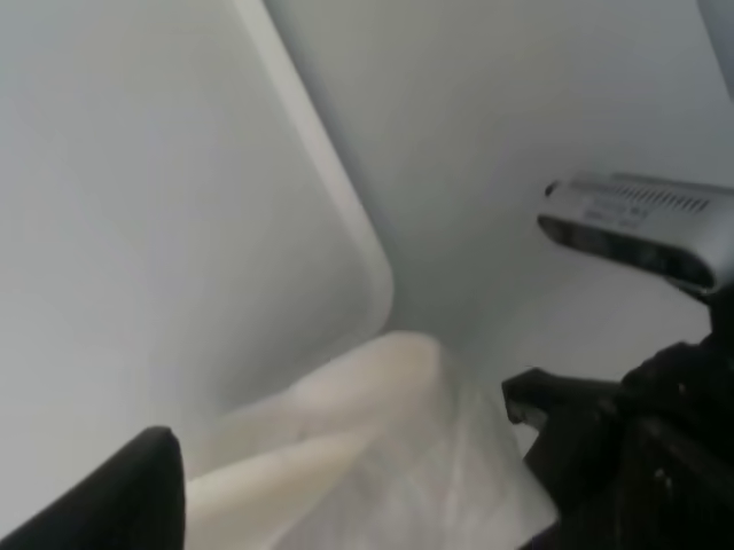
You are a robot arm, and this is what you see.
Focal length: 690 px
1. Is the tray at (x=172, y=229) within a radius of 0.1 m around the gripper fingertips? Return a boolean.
False
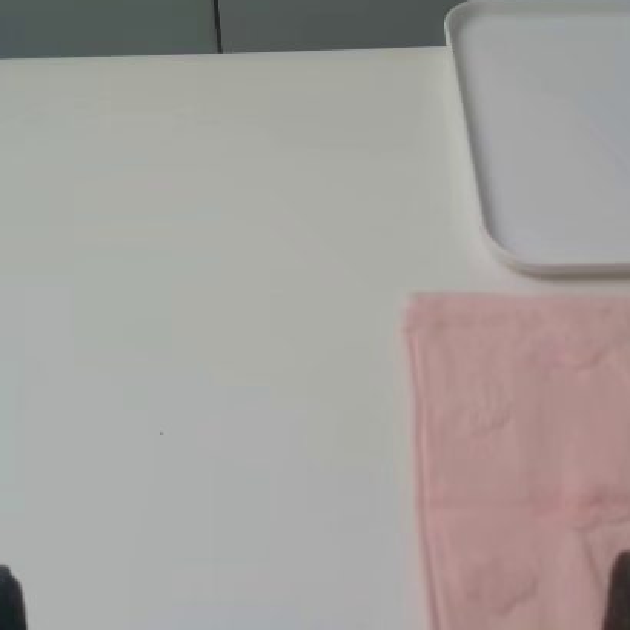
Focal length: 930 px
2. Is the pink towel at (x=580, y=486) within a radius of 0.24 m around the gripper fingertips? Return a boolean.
False
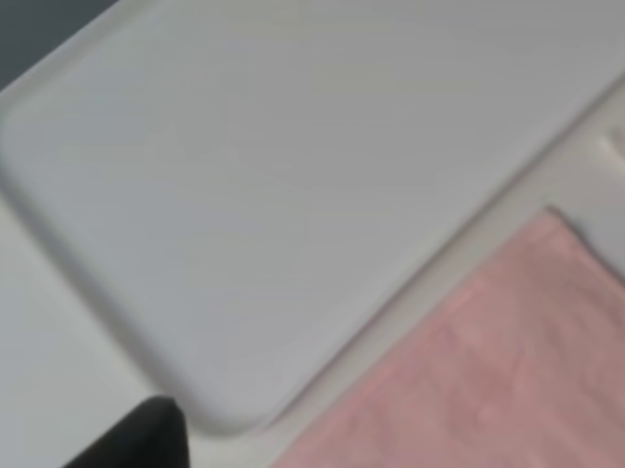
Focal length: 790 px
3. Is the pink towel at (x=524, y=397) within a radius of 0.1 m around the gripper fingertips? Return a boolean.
False
